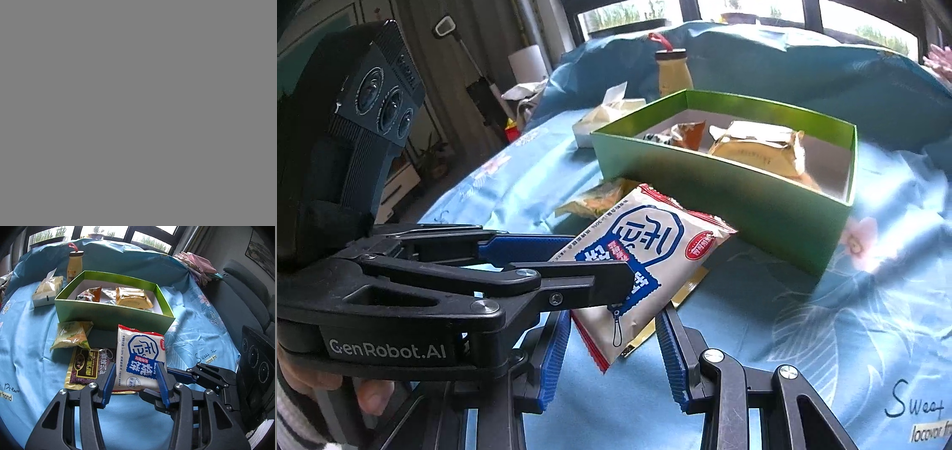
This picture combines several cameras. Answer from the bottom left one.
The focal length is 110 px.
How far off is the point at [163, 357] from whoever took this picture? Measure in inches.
5.4 in
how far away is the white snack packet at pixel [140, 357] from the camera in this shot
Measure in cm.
12.7 cm
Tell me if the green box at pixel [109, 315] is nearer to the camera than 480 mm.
yes
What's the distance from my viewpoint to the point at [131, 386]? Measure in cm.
10.8 cm
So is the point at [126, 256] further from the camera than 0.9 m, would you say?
no
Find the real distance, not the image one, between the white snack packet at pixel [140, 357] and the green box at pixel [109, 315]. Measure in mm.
119 mm
